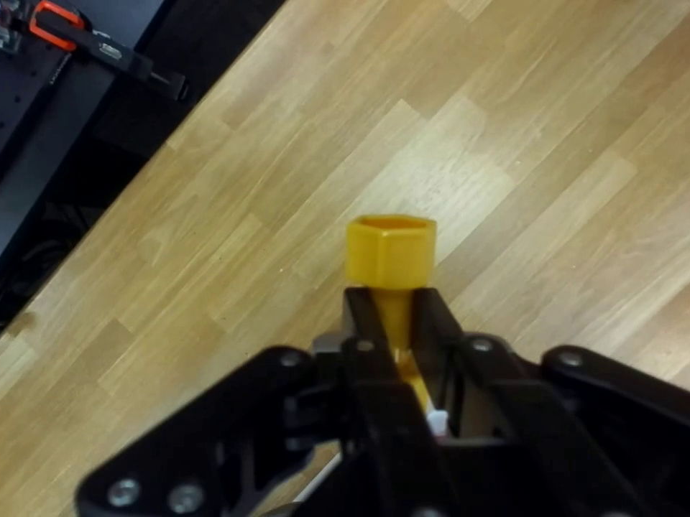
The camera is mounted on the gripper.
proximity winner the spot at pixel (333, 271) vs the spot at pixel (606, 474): the spot at pixel (606, 474)
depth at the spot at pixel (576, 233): 0.403 m
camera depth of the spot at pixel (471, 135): 0.406 m
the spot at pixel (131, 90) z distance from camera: 0.489 m
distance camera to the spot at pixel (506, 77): 0.402 m
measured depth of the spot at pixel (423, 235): 0.164 m
